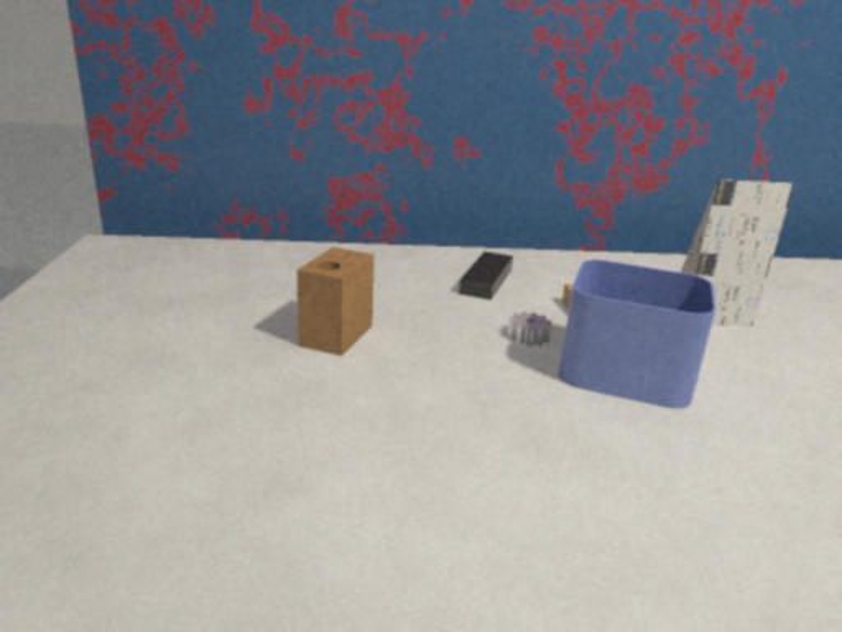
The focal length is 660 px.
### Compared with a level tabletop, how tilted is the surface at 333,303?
90°

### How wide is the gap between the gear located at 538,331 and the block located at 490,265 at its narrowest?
6.1 centimeters

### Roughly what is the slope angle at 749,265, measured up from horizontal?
90°

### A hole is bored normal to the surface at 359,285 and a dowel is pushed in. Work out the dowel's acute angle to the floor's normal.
90°

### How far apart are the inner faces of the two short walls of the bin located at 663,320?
9.7 centimeters

